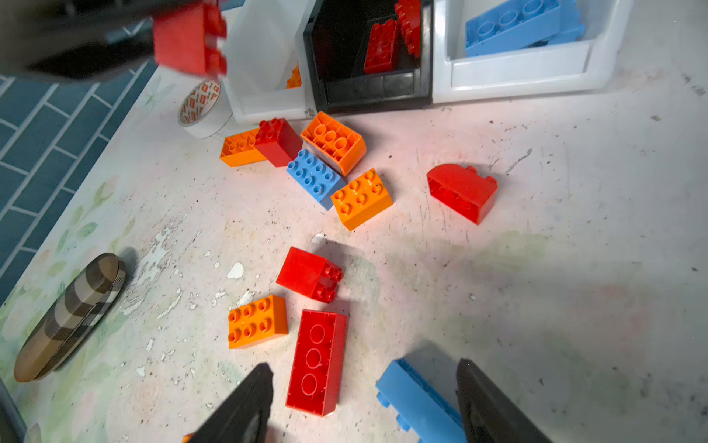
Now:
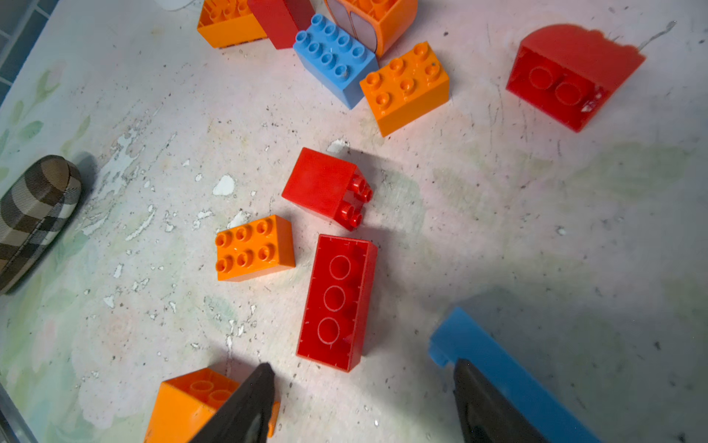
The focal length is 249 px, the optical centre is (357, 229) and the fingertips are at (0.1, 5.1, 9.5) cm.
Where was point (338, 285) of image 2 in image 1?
[316, 348]
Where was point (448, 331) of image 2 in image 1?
[389, 381]
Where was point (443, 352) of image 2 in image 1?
[386, 397]
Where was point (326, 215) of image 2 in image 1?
[306, 296]
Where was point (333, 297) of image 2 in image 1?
[312, 357]
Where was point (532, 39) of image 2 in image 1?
[433, 172]
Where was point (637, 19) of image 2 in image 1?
[509, 147]
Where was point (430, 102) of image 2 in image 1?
[379, 207]
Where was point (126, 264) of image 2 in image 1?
[156, 338]
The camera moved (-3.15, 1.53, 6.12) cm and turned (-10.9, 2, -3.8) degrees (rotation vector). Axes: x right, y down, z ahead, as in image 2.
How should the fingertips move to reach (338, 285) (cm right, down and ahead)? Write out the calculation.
Match in image 1: (316, 348)
Lens distortion: small
With the camera's turn undone = (316, 348) rotated by (10.9, -2, 3.8) degrees = (304, 292)
Parallax in x = 304 - 338 = -34 px
Pixels from centre = 304 - 357 = -53 px
Depth = (focal length × move right - pixels from centre × move ahead) / parallax = (249 × (-3.15) - (-53) × 6.12) / (-34) = (-784.35 - (-324.36)) / (-34) = -459.99 / (-34) = 13.5 cm
Right of the camera ≈ -1.0 cm
Down from the camera ≈ 2.8 cm
From the fingertips = (right, down, depth) - fingertips = (-1.0, 2.8, 13.5) - (0.1, 5.1, 9.5) = (-1.1, -2.3, 4.0) cm
Between the fingers? no
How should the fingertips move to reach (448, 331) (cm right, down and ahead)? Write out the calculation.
Match in image 1: (389, 381)
Lens distortion: small
With the camera's turn undone = (389, 381) rotated by (10.9, -2, 3.8) degrees = (370, 323)
Parallax in x = 370 - 448 = -78 px
Pixels from centre = 370 - 357 = 13 px
Depth = (focal length × move right - pixels from centre × move ahead) / parallax = (249 × (-3.15) - 13 × 6.12) / (-78) = (-784.35 - 79.56) / (-78) = -863.91 / (-78) = 11.1 cm
Right of the camera ≈ 4.1 cm
Down from the camera ≈ 4.2 cm
From the fingertips = (right, down, depth) - fingertips = (4.1, 4.2, 11.1) - (0.1, 5.1, 9.5) = (4.0, -0.9, 1.6) cm
Between the fingers? no
